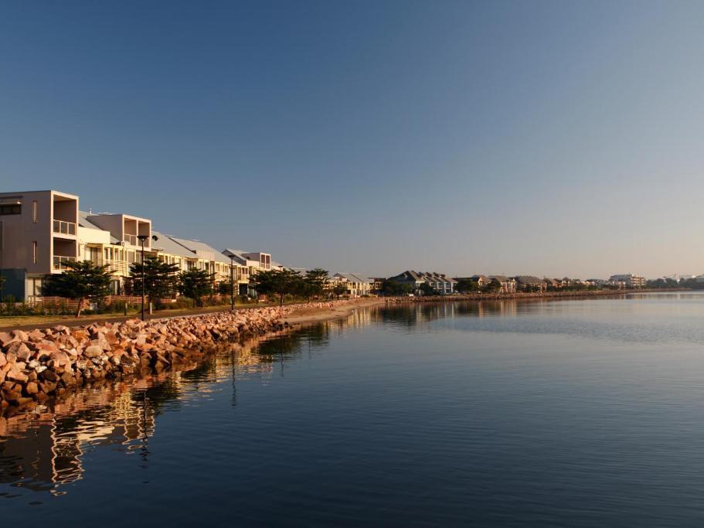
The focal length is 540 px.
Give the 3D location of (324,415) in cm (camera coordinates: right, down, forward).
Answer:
(-93, 526, 1864)

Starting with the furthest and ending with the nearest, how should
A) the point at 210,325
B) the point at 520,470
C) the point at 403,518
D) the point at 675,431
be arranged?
the point at 210,325, the point at 675,431, the point at 520,470, the point at 403,518

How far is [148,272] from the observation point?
56.6 meters

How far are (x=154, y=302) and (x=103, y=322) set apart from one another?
23.5 m

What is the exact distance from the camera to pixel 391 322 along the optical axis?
7250cm

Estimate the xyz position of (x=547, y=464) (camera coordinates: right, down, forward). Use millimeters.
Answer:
(4837, 4974, 13212)

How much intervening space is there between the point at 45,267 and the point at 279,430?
4603cm

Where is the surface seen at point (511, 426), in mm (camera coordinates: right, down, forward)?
(5003, 5104, 16796)

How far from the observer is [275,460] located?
1381 centimetres

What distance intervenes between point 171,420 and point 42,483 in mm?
5708

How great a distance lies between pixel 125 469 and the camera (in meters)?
13.3

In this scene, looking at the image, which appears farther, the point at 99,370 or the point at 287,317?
the point at 287,317

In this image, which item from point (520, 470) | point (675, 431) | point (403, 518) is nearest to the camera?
point (403, 518)

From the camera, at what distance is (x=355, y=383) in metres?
24.7

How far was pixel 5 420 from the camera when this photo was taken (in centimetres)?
1873

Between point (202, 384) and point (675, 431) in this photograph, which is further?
point (202, 384)

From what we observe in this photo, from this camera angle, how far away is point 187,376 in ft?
90.3

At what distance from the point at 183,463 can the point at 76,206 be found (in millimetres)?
51083

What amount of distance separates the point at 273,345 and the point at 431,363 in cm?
1564

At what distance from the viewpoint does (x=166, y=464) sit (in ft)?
44.9

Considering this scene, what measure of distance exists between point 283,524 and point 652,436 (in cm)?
1143

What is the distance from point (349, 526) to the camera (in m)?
10.0

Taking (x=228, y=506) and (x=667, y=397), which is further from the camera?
(x=667, y=397)
